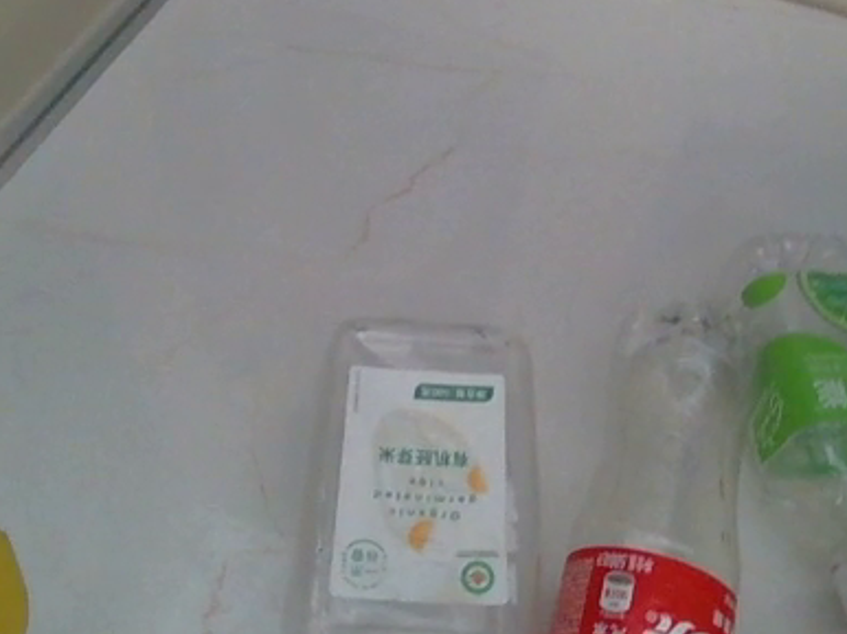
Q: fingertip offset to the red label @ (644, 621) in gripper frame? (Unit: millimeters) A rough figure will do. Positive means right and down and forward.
[64, 158, 130]
